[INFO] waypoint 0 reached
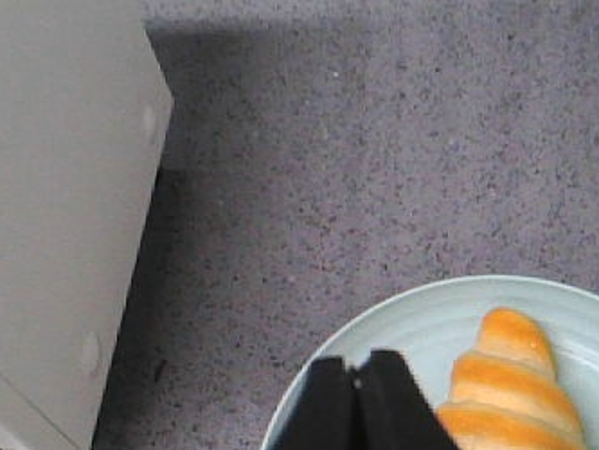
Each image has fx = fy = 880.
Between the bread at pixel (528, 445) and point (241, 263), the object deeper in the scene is point (241, 263).
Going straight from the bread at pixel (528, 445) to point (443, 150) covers 7 inches.
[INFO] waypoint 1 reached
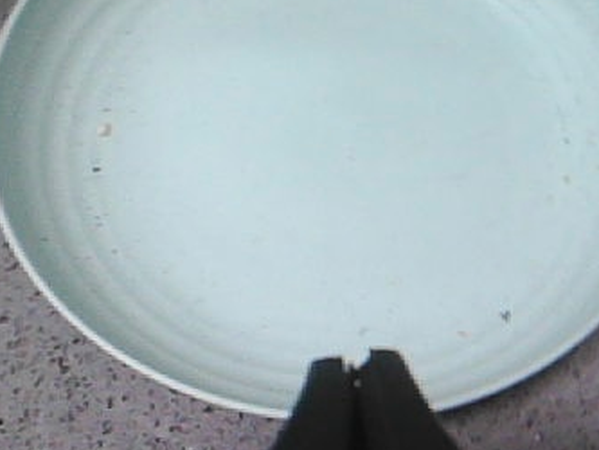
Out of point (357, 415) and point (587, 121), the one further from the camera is point (587, 121).
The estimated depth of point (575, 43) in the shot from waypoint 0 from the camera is 19 inches.
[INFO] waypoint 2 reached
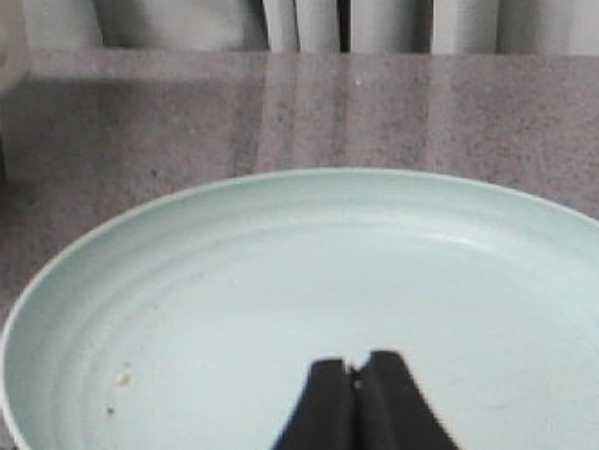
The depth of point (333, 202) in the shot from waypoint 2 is 13 inches.
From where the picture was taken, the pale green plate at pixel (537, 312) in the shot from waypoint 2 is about 12 inches away.
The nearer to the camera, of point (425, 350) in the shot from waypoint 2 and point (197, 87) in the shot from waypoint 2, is point (425, 350) in the shot from waypoint 2.
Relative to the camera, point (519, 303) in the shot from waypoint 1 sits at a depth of 10 inches.
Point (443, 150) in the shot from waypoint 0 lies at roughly 18 inches from the camera.
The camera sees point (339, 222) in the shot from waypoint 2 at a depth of 13 inches.
